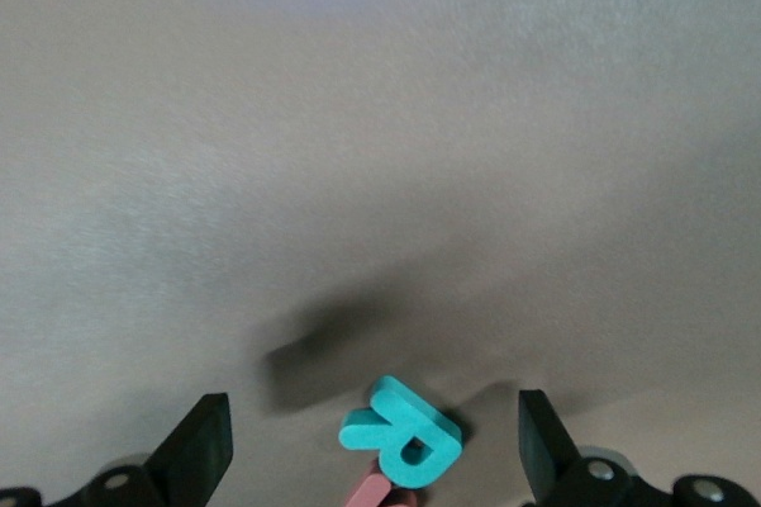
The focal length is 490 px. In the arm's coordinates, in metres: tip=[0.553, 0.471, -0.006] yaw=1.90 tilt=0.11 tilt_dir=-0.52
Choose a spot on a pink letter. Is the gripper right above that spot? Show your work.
Pink letter: at (377, 503)
Going straight down, the gripper lands at: (375, 398)
Gap right in the image ≈ 0.001 m
Gap up in the image ≈ -0.032 m
Image right, in the arm's axes = (cos(yaw), sin(yaw)) = (cos(1.90), sin(1.90)) = (-0.323, 0.946)
Image up, in the arm's axes = (-sin(yaw), cos(yaw)) = (-0.946, -0.323)
Move = gap right × image right + gap up × image up = 0.001 × (-0.323, 0.946) + (-0.032) × (-0.946, -0.323) = (0.030, 0.011) m
Target = tip + move = (0.553, 0.471) + (0.030, 0.011) = (0.583, 0.482) m
Length of the move = √(0.030² + 0.011²) = 0.032 m
Lined up (within 0.02 m)? 0.032 ≥ 0.02, so no
